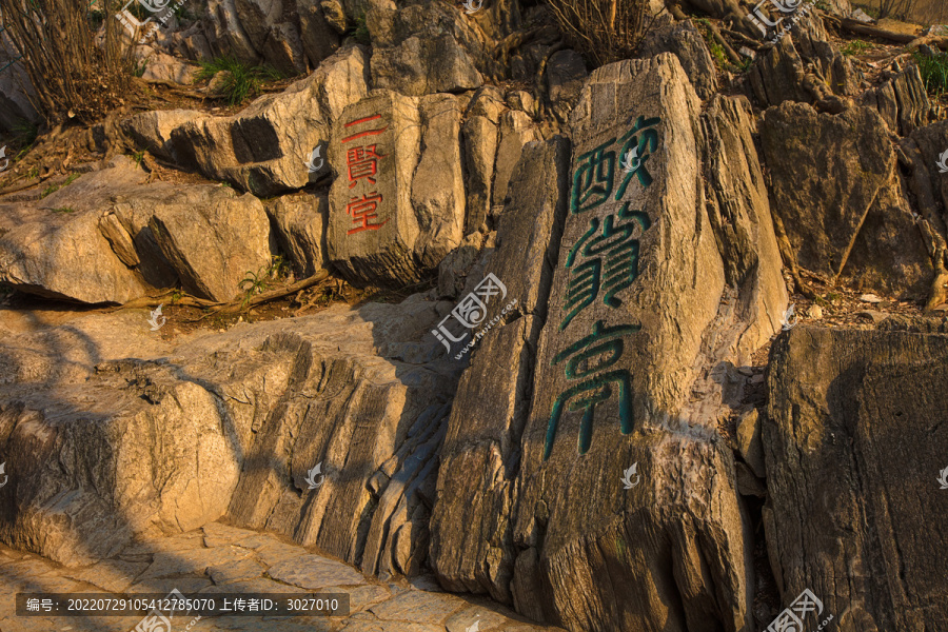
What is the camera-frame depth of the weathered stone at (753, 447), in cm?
323.6
